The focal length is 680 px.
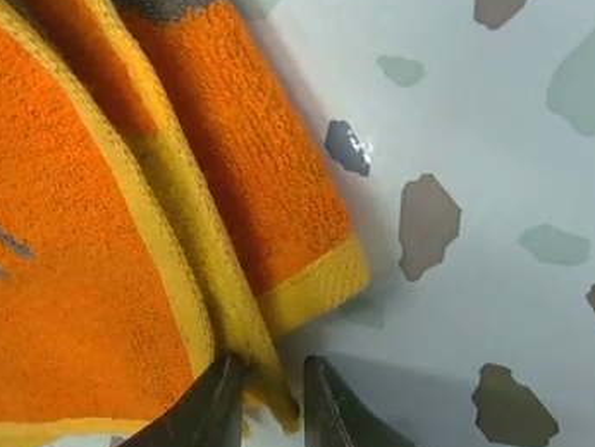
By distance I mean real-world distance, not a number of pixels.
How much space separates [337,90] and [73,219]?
6.3cm

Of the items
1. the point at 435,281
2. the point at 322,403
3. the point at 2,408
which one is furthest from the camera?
the point at 2,408

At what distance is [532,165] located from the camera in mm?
119

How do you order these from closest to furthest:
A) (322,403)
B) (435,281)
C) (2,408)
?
(322,403), (435,281), (2,408)

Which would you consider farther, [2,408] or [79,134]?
[2,408]

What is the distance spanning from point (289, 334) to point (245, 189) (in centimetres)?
3.6

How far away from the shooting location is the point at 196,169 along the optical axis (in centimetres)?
13.1

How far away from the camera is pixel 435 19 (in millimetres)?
120

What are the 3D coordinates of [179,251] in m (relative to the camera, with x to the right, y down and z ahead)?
(-0.024, 0.006, 0.136)

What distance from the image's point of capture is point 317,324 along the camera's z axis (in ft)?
0.479

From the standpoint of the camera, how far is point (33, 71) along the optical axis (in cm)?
13.9

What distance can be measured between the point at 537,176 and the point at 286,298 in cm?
5.3

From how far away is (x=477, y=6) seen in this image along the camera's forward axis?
0.381 feet

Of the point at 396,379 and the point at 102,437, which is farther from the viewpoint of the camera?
the point at 102,437

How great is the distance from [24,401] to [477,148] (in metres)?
0.131

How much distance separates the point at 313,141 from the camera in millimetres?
135

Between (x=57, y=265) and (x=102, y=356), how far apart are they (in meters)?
0.024

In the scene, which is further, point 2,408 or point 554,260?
point 2,408

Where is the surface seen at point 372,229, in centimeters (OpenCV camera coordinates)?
(1.5, 0.1, 13.5)

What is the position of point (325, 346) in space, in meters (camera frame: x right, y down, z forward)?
(0.006, 0.027, 0.146)

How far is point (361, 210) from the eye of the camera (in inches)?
5.29

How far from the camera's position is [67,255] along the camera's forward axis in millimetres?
149

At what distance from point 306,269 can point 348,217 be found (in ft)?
0.043
